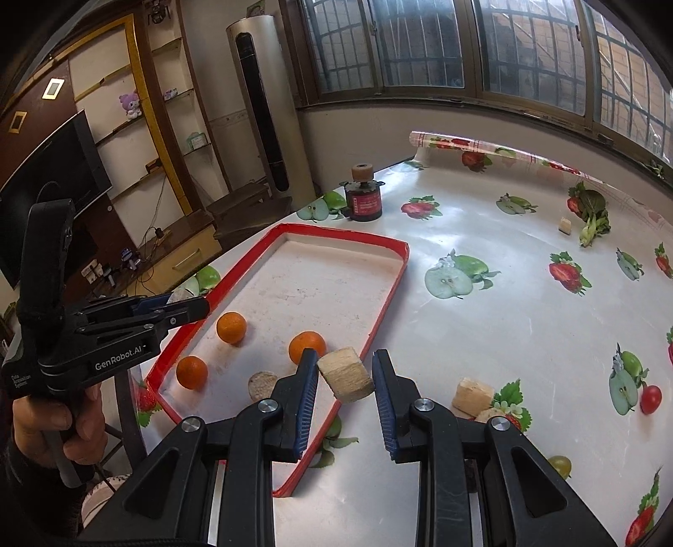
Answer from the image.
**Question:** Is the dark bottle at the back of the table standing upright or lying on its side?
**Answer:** Standing upright

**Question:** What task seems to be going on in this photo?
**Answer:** Small food items seem to be getting moved between the table and a red-rimmed tray with hand-held grippers.

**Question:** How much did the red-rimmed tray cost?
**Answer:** Can't tell from the photo

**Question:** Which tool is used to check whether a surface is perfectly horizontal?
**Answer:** A spirit level

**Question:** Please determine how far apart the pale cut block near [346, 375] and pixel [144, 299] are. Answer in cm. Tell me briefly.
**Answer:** About 17.9cm.

